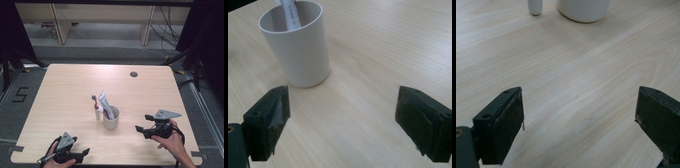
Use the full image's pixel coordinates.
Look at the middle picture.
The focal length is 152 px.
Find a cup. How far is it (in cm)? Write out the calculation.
Location: (299, 52)
Edges: (270, 46), (325, 39)
Apparent size = sqrt((325 - 270)^2 + (46 - 39)^2) = 55 px
Physical size: about 6.8 cm
Distance = focal length * physical size / apparent size = 152 * 6.8 / 55 = 18.8 cm
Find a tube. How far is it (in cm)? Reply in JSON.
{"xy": [289, 10], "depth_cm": 17.2}
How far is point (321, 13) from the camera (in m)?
0.170
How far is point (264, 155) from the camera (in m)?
0.069
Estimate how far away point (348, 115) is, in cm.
19.5
